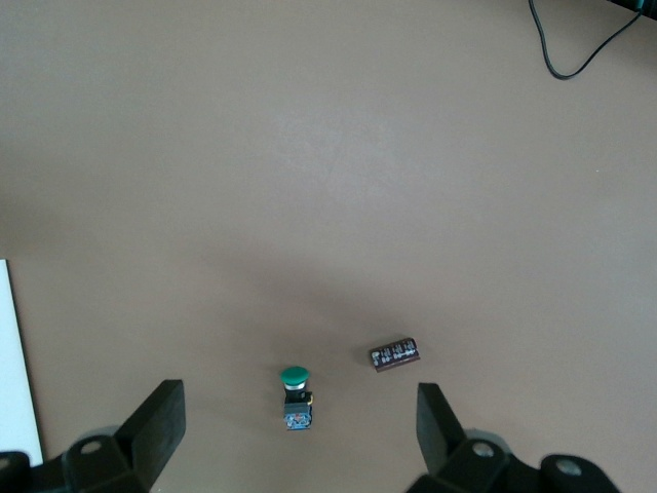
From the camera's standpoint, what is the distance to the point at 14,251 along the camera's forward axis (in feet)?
1.797

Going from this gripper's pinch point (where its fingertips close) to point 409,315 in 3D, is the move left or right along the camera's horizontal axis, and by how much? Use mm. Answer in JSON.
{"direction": "right", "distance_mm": 118}

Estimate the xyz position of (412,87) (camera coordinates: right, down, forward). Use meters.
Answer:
(0.106, -0.209, 0.517)

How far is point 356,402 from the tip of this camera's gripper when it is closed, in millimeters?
431

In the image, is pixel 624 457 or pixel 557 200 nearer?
pixel 557 200

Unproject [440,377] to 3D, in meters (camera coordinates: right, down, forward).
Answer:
(0.154, 0.181, 0.555)

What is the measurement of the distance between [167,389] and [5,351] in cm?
55.3

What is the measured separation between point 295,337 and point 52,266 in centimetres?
35.2

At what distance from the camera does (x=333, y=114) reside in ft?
1.714

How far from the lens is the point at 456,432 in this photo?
0.115 meters

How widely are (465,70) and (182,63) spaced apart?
37.1 centimetres

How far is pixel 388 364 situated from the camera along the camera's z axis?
1.726 feet

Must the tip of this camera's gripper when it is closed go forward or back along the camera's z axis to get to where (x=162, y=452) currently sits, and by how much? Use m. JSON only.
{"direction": "back", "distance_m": 0.033}

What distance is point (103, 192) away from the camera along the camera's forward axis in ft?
1.766

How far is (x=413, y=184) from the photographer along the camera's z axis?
1.737ft

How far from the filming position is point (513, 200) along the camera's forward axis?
52.9 centimetres

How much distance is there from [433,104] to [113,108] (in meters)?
0.426

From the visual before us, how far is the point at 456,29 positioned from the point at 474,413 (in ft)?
1.709

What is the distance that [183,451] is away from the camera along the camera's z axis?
57.4 centimetres

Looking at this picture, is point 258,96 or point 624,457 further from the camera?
point 624,457

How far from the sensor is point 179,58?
51.9 cm

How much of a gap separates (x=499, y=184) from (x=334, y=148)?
225mm

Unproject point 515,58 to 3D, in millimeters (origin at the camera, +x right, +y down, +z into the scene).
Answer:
(240, -247, 511)

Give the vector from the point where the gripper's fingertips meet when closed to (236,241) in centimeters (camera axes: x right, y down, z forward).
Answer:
(-11.8, -6.8, 37.8)

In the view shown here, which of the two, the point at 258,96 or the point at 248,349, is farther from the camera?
the point at 248,349
